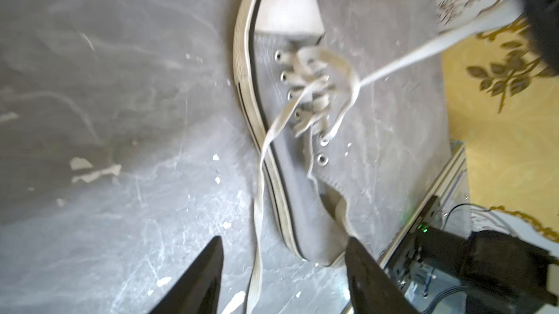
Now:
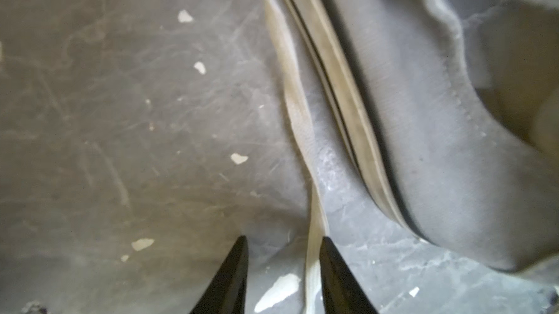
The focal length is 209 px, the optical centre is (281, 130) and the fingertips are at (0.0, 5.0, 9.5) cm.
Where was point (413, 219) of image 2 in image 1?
[300, 249]
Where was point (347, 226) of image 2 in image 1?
[271, 259]
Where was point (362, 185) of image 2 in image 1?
[280, 236]
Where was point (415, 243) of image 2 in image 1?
[300, 265]
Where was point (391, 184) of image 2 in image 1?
[293, 235]
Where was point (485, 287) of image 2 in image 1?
[328, 287]
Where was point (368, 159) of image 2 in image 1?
[286, 224]
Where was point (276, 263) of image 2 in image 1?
[235, 285]
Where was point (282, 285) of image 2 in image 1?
[235, 300]
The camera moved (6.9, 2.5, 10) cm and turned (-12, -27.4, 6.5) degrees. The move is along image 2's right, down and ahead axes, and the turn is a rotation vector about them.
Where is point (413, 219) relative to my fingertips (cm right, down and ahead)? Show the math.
Same point in image 1: (300, 249)
Lens distortion: small, but non-square pixels can throw off triangulation
Depth ≈ 7.6 cm
Right of the camera ≈ 4.8 cm
Down from the camera ≈ 3.0 cm
From the fingertips = (right, down, depth) - fingertips = (4.8, 3.0, 7.6) - (0.0, 5.0, 9.5) = (4.8, -2.0, -1.9) cm
Between the fingers? no
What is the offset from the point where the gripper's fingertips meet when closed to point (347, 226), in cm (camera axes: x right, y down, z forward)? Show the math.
Same point in image 1: (271, 259)
Lens distortion: small
With the camera's turn undone = (271, 259) rotated by (12, 27.4, -6.5) degrees = (386, 209)
Disparity in x = 386 - 347 = 39 px
Pixels from centre = 386 - 281 = 105 px
Depth = (focal length · move right - pixels from centre · move ahead) / disparity = (209 · 6.9 - 105 · 10) / 39 = (1442.1 - 1050) / 39 = 392.1 / 39 = 10.1 cm
Right of the camera ≈ 3.2 cm
Down from the camera ≈ 4.3 cm
From the fingertips = (right, down, depth) - fingertips = (3.2, 4.3, 10.1) - (0.0, 5.0, 9.5) = (3.2, -0.7, 0.6) cm
Between the fingers? maybe
